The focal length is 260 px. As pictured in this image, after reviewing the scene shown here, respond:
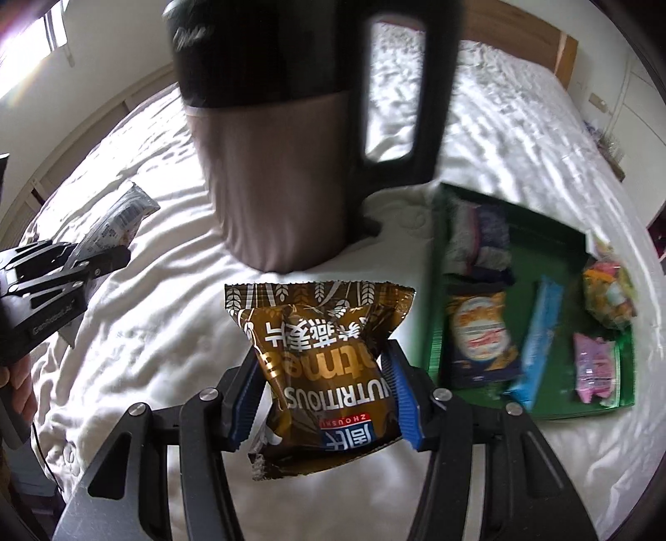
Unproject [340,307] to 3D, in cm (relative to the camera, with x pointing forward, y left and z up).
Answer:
(11.4, -0.7, -1.3)

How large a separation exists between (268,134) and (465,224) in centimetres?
17.7

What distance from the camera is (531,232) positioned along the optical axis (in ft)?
0.74

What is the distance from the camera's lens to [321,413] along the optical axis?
0.08 metres

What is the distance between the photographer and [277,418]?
0.274 feet

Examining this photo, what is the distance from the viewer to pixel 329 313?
0.361 feet

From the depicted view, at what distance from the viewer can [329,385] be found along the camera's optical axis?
0.09m

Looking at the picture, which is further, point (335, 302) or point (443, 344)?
point (443, 344)

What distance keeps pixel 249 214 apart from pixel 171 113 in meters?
0.58

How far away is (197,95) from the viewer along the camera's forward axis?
10.8 centimetres

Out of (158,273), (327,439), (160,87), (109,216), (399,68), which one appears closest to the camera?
(327,439)

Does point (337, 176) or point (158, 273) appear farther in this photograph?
point (158, 273)

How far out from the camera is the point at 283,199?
177 mm

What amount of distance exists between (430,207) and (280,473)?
274 mm

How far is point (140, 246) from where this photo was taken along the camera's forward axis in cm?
23.2

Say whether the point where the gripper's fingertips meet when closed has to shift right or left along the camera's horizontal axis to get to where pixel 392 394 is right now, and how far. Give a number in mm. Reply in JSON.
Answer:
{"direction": "right", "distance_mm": 25}

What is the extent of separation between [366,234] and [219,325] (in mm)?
159

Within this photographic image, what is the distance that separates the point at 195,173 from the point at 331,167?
0.785 feet

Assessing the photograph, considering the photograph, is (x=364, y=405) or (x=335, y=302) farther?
(x=335, y=302)

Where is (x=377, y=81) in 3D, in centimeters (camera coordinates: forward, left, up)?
(45.0, -12.1, 45.2)

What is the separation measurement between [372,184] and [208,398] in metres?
0.17

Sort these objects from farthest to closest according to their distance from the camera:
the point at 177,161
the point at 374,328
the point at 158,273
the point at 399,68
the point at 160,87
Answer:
the point at 160,87 → the point at 399,68 → the point at 177,161 → the point at 158,273 → the point at 374,328

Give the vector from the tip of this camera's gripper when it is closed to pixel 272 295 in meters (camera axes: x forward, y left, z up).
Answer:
(-0.009, 0.026, 0.029)

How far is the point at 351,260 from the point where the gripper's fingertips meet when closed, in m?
0.12

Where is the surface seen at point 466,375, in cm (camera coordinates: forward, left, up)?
(15.5, -10.2, -7.0)

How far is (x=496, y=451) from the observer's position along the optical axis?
52 millimetres

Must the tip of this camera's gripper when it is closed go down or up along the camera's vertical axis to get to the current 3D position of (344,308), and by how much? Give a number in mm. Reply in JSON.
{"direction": "up", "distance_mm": 24}
